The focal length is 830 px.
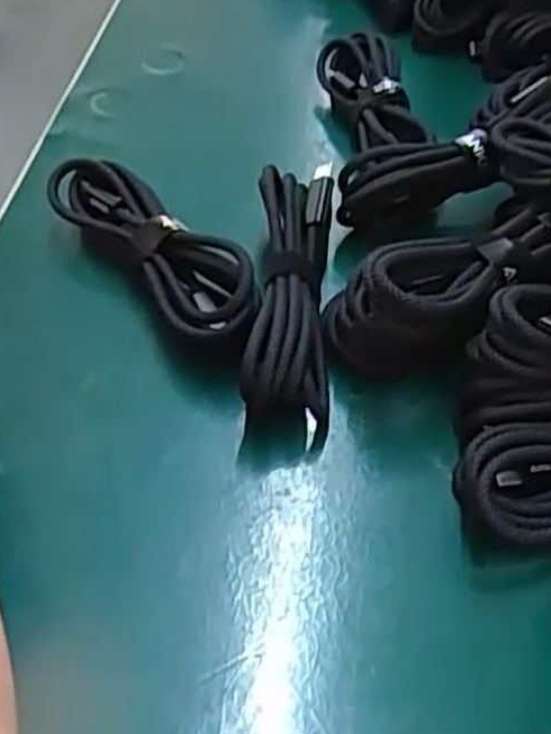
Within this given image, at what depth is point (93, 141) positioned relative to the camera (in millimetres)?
391

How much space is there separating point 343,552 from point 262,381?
56 mm

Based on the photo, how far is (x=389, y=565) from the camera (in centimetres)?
23.2

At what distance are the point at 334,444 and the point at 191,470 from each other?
46 millimetres

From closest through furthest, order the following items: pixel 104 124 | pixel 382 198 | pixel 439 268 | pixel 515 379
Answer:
pixel 515 379 < pixel 439 268 < pixel 382 198 < pixel 104 124

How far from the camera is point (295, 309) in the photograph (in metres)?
0.265

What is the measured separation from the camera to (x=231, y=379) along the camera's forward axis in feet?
0.891

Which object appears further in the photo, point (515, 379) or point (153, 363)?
point (153, 363)

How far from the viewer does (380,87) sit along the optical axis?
376 mm

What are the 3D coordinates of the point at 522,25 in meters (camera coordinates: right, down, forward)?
(0.127, -0.175, 0.432)

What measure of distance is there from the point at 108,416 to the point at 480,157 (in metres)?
0.178

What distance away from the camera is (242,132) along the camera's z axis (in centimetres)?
44.8

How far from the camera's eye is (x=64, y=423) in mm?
270

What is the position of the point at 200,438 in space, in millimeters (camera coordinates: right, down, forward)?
(-24, 23, 265)

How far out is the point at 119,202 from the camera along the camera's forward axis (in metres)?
0.316

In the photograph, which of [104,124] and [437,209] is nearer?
[437,209]

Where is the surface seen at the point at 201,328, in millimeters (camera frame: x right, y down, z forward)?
(-24, -12, 274)

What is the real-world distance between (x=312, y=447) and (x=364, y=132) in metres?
0.176

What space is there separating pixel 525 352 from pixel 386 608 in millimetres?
85

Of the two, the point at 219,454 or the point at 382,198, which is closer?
the point at 219,454

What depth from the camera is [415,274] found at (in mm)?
267

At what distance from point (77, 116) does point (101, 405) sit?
0.184m

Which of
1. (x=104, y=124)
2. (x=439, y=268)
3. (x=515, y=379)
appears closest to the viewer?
(x=515, y=379)
